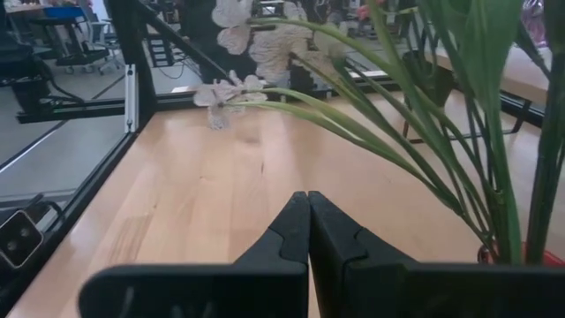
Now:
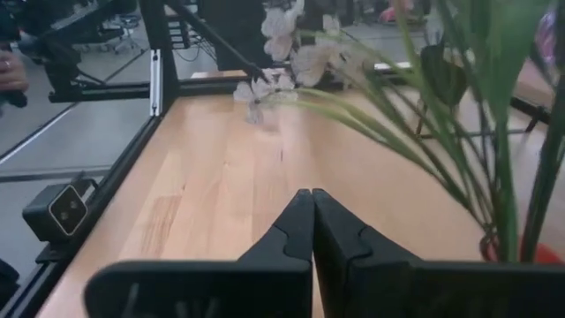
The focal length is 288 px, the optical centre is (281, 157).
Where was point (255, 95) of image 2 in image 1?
[218, 98]
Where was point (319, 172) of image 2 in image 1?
[302, 183]
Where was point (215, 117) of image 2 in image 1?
[194, 131]
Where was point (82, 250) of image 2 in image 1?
[34, 284]
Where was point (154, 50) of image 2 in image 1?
[129, 65]
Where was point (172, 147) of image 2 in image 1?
[146, 164]
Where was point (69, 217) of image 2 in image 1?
[18, 247]
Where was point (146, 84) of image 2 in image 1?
[123, 100]
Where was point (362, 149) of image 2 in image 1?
[347, 157]
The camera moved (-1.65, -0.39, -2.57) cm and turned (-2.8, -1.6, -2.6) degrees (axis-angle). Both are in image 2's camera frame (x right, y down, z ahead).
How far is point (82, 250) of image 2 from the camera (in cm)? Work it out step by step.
Match in image 1: (34, 284)
Lens distortion: small
Without the rotation = (34, 284) rotated by (2.8, 1.6, 2.6) degrees = (47, 254)
Shift in x = 47 − 82 = -35 px
Pixels from centre = 47 − 281 = -234 px
Depth = (focal length × move right − pixels from centre × move ahead) / shift = (288 × (-1.65) − (-234) × (-2.57)) / (-35) = (-475.2 − 601.38) / (-35) = -1076.58 / (-35) = 30.8 cm
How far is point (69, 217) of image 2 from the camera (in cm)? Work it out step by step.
Match in image 1: (18, 247)
Lens distortion: small
Without the rotation = (18, 247) rotated by (2.8, 1.6, 2.6) degrees = (32, 218)
Shift in x = 32 − 69 = -37 px
Pixels from centre = 32 − 281 = -249 px
Depth = (focal length × move right − pixels from centre × move ahead) / shift = (288 × (-1.65) − (-249) × (-2.57)) / (-37) = (-475.2 − 639.93) / (-37) = -1115.13 / (-37) = 30.1 cm
